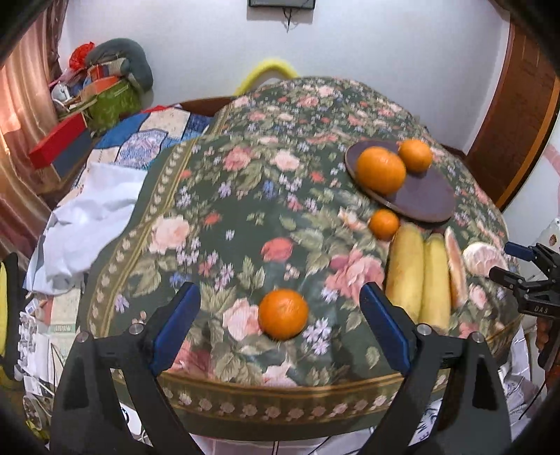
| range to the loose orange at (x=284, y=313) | 0.14 m |
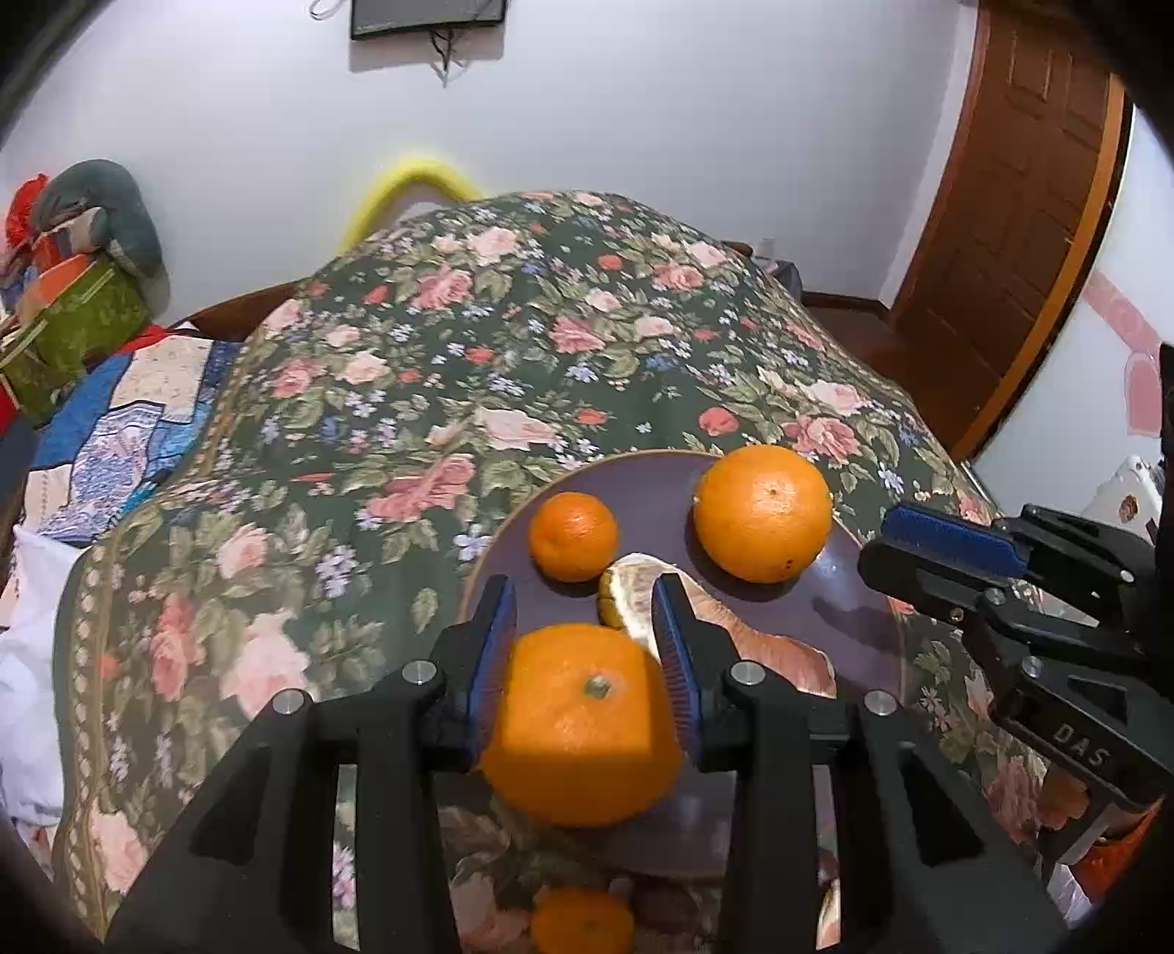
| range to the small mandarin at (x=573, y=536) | 0.18 m |
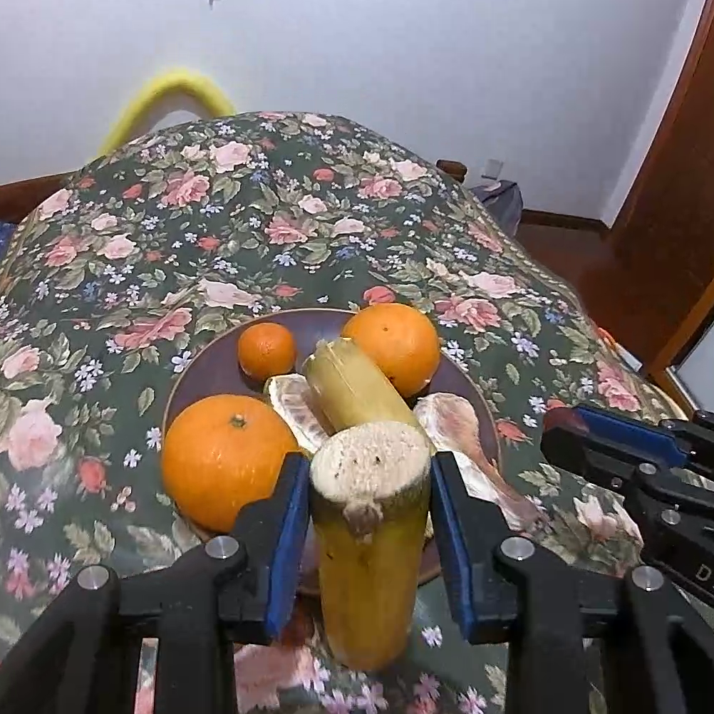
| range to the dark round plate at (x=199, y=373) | 0.25 m |
